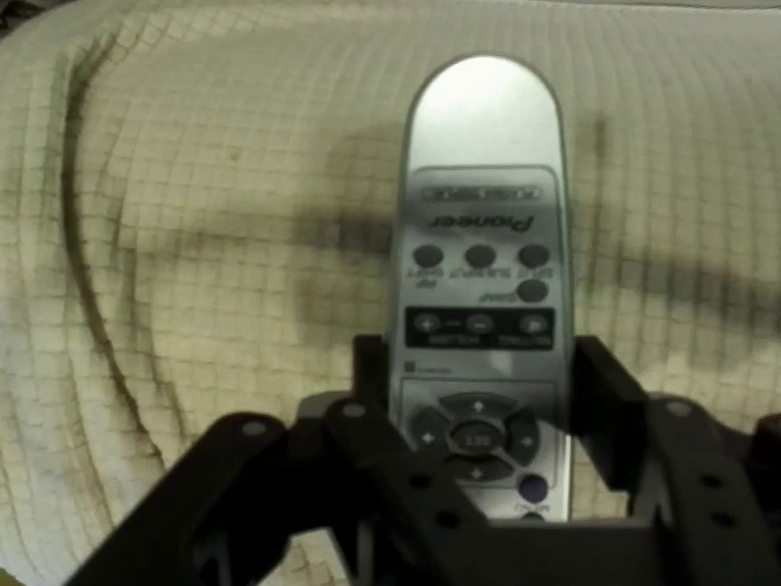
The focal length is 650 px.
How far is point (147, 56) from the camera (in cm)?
21.3
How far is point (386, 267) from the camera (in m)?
0.173
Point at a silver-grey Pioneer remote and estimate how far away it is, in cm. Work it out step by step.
Pixel: (480, 331)
Edge pixels: (391, 286), (572, 287)
Apparent size = √((572 - 391)² + (287 - 286)²) = 181 px
True size ≈ 4.2 cm
Depth = focal length · true size / apparent size = 650 · 4.2 / 181 = 15.1 cm
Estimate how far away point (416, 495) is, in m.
0.093
